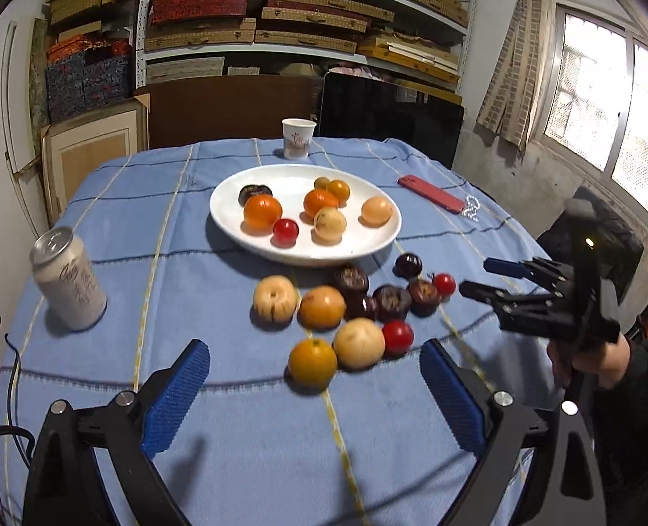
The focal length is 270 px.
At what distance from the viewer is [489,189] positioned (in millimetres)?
1514

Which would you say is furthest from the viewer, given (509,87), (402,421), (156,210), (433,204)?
(509,87)

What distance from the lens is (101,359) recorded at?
0.561 ft

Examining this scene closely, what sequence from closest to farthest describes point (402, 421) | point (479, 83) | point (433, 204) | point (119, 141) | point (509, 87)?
point (402, 421) < point (433, 204) < point (119, 141) < point (509, 87) < point (479, 83)

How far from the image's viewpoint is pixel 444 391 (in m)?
0.085

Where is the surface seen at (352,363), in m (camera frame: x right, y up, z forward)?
(0.024, -0.081, 0.208)

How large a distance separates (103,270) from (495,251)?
589mm

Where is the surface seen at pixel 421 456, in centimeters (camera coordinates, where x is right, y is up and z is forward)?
(7.8, -15.0, 16.2)

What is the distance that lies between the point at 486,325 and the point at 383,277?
0.142 meters

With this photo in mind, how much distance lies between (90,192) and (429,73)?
1742 millimetres

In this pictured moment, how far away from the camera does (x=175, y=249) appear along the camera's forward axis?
29.2 centimetres

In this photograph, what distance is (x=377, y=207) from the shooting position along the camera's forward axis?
0.361 meters

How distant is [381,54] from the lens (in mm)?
1114

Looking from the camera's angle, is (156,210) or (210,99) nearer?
(156,210)

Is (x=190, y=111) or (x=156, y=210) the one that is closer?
(x=156, y=210)

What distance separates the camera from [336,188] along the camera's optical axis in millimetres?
391

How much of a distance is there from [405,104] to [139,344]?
160.7cm

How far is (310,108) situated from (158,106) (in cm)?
77.3

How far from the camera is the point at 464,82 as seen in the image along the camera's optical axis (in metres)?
1.407

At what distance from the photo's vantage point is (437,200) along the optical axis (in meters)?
0.503

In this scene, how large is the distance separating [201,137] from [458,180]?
1.142m

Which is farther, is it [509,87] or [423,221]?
[509,87]

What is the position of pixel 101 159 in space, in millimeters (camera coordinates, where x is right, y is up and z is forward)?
(-1051, 507, 888)
